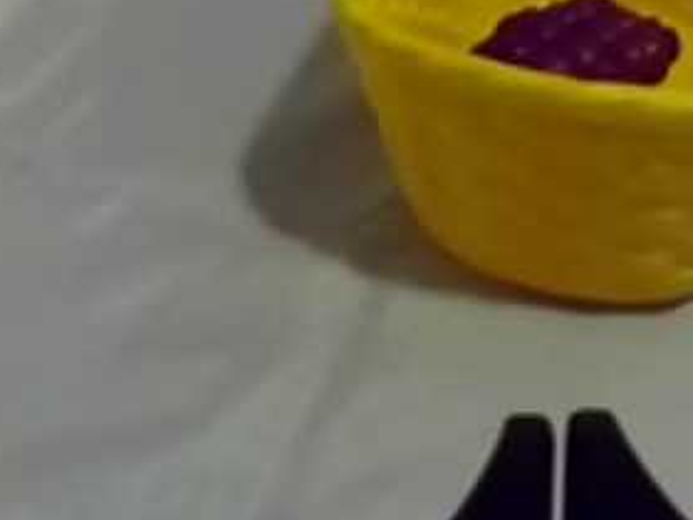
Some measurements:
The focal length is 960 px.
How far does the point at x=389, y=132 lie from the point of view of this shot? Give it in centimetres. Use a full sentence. From where the picture was taken, the point at x=389, y=132 is about 34.7 centimetres away.
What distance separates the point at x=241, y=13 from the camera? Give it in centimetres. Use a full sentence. The range from the camera to the point at x=241, y=13 is 52.9 centimetres.
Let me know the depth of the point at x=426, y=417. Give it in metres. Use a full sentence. The point at x=426, y=417 appears at a camera distance of 0.339 metres.
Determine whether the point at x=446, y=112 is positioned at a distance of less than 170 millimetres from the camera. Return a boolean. False
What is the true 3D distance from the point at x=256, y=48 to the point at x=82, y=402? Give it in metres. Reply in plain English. Straight-line distance, the point at x=256, y=48 to the point at x=82, y=402: 0.226 metres.
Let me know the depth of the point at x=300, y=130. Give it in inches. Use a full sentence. The range from the camera to the point at x=300, y=130 is 17.9 inches.
